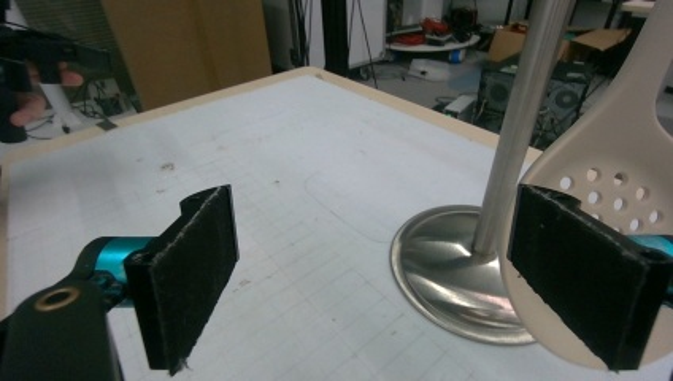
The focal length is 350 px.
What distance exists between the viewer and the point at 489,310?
0.247 m

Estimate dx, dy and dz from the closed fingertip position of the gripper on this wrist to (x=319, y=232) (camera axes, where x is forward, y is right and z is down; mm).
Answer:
(218, -25, 34)

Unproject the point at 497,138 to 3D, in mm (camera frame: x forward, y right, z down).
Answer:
(461, 216, -68)

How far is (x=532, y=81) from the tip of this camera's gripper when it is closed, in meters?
0.143

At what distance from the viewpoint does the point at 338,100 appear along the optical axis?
0.594 m

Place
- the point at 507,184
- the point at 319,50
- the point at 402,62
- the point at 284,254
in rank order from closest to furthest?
the point at 507,184 < the point at 284,254 < the point at 319,50 < the point at 402,62

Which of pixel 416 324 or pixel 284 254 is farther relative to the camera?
pixel 284 254

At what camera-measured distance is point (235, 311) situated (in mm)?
264

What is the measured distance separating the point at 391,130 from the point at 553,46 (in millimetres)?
315

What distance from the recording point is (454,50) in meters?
2.705

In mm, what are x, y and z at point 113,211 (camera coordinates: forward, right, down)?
(375, -244, 24)

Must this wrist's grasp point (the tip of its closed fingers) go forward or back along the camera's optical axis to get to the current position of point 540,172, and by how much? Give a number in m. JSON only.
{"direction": "forward", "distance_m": 0.032}

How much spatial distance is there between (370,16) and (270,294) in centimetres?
252.1

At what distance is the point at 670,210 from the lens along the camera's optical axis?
145 mm

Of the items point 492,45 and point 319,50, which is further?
point 492,45

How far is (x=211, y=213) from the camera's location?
0.285 feet

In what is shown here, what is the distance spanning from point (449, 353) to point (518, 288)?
0.101 metres

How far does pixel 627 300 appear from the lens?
0.194 ft

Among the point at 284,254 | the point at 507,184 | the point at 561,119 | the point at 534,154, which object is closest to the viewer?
the point at 507,184

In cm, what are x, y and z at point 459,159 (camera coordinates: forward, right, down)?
(42.2, 15.1, -3.7)

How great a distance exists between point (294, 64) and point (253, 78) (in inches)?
13.77

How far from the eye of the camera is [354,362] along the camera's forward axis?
8.96 inches

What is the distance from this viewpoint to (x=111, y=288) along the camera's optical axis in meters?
0.066

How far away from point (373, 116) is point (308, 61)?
1406 millimetres

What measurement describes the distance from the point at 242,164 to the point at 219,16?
5.327ft

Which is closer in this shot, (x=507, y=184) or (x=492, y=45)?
(x=507, y=184)

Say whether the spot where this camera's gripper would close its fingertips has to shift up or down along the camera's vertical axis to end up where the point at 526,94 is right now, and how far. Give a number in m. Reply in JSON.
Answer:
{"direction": "up", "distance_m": 0.061}
